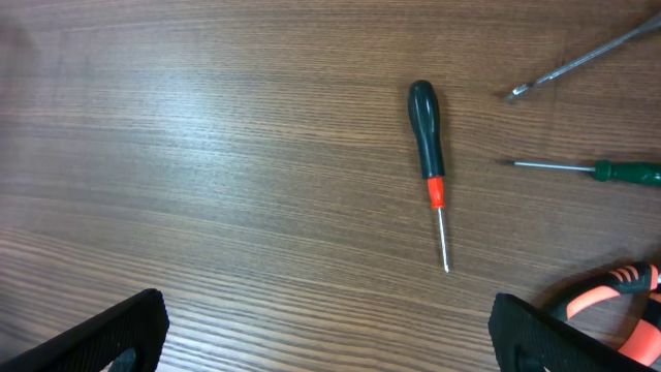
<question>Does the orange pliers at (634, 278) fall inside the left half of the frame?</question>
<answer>no</answer>
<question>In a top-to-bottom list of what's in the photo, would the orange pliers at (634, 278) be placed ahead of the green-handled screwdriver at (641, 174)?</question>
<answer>no</answer>
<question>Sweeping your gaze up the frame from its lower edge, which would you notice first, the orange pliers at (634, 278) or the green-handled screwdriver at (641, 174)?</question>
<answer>the orange pliers</answer>
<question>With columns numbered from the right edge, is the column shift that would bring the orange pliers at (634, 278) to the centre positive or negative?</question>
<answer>positive</answer>
